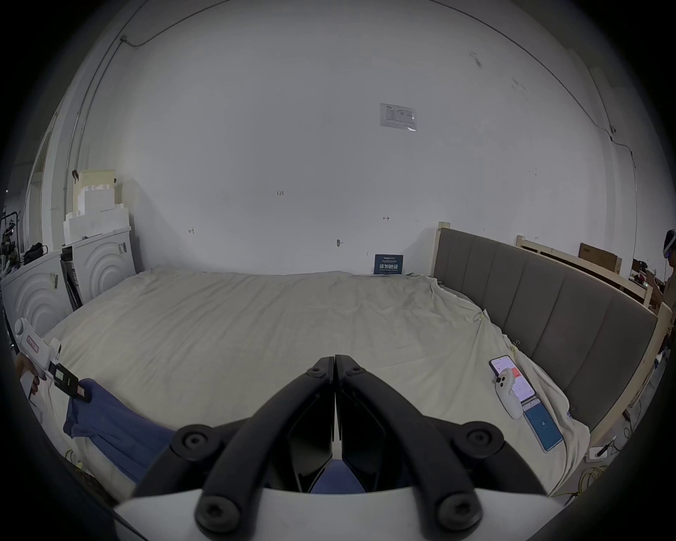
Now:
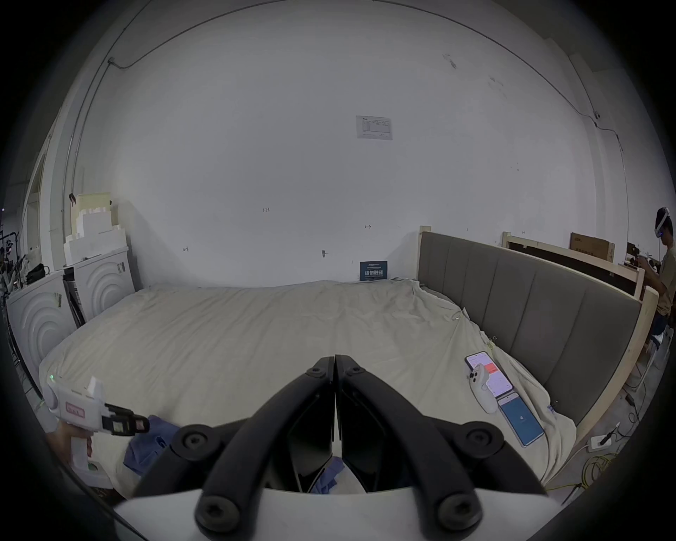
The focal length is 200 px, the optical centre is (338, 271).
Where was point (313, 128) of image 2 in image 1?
[335, 112]
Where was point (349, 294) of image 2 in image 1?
[365, 287]
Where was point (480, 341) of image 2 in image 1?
[503, 345]
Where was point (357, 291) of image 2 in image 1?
[373, 284]
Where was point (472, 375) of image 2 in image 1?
[499, 380]
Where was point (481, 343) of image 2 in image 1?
[504, 346]
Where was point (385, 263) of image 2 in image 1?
[400, 257]
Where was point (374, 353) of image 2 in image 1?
[398, 353]
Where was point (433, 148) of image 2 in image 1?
[456, 144]
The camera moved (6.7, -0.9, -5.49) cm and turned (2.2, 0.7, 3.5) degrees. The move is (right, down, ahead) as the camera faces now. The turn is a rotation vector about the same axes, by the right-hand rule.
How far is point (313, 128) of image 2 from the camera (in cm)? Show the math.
Match in image 1: (335, 112)
Lens distortion: too large to triangulate
Estimated depth ≈ 100.5 cm
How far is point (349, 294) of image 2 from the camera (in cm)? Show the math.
Match in image 1: (365, 287)
Lens distortion: small
With the camera's turn undone = (365, 287) rotated by (-2.2, -0.7, -3.5) degrees = (364, 293)
Shift in x = 364 - 349 = 15 px
Pixels from centre = 364 - 338 = 26 px
Depth = (focal length · move right - pixels from centre · move ahead) / shift = (200 · 6.7 - 26 · (-5.49)) / 15 = (1340 - (-142.74)) / 15 = 1482.74 / 15 = 98.8 cm
